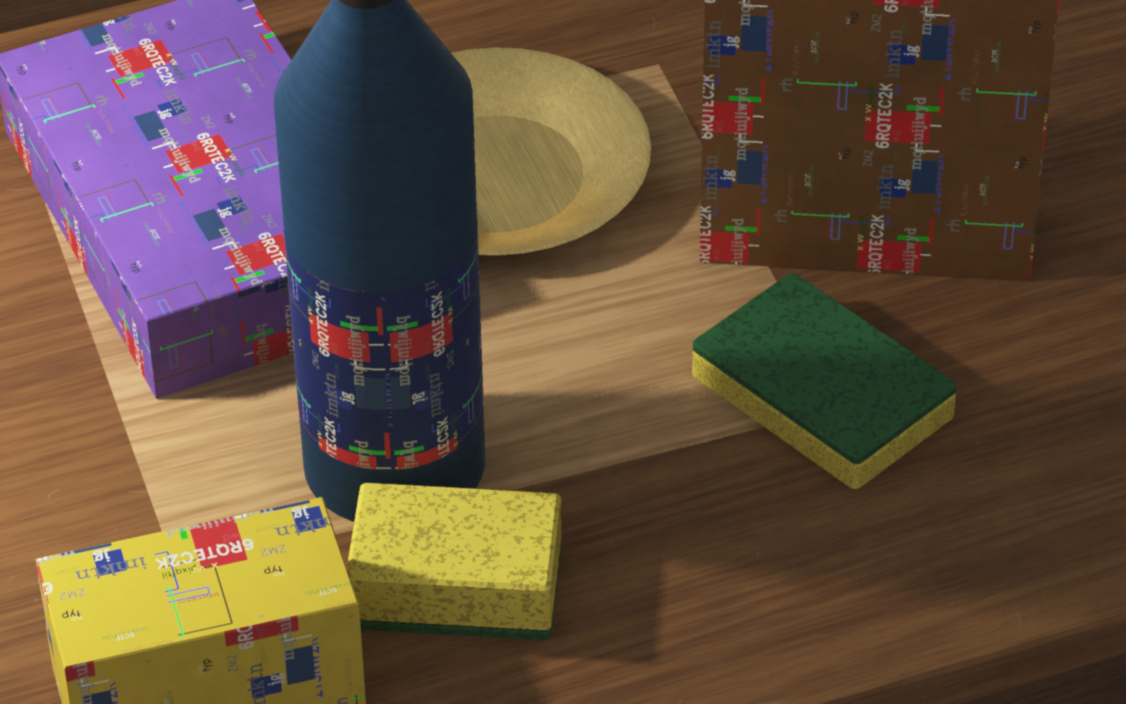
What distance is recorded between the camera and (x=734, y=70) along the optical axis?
1.88 m

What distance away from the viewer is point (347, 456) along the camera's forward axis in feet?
5.97

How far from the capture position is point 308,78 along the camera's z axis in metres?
1.69

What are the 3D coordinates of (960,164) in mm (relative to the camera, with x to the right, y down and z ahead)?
(195, -92, 1913)

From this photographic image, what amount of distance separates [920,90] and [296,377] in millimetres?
333

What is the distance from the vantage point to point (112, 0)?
3.36 metres

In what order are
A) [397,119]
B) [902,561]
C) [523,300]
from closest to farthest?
[397,119]
[902,561]
[523,300]

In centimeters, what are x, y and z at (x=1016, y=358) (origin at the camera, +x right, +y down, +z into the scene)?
(22.4, 0.3, 192.6)

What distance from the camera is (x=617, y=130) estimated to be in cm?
202.7

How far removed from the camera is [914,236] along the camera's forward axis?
195.0 centimetres

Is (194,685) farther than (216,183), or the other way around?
(216,183)

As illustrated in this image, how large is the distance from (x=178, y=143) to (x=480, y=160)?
165mm

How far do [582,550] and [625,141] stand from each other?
10.75 inches

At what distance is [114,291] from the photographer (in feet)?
6.30

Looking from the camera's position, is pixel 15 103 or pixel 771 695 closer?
pixel 771 695

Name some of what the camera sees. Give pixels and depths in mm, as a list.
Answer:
- sponge [456,561]: 1784 mm

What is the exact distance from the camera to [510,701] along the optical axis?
1.77m

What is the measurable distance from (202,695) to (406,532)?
131 millimetres
